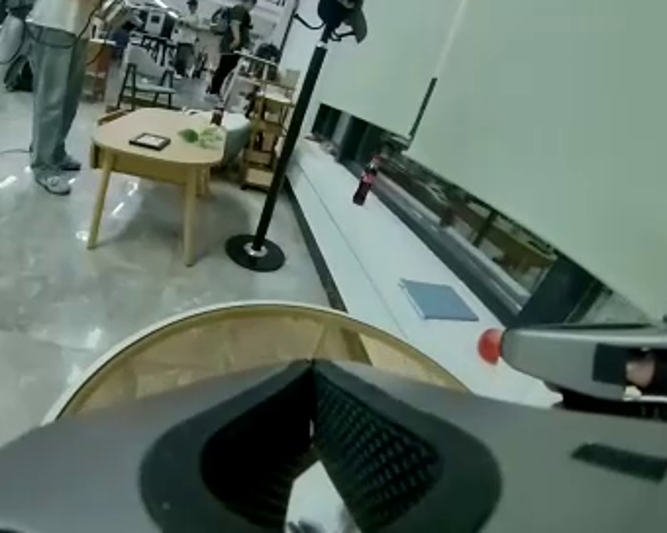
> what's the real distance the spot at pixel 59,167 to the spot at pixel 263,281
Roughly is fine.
Roughly 1.4 metres.
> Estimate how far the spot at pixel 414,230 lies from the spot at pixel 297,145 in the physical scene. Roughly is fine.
I'd say 1.4 metres.
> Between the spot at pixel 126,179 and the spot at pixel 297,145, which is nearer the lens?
The spot at pixel 126,179 is nearer the lens.
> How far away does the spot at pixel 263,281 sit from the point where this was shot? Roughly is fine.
It's 1.3 metres away.
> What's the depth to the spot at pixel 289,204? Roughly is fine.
It's roughly 2.1 metres from the lens.
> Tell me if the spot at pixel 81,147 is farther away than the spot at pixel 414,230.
Yes
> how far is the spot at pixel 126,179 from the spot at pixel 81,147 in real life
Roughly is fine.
0.6 metres or so.
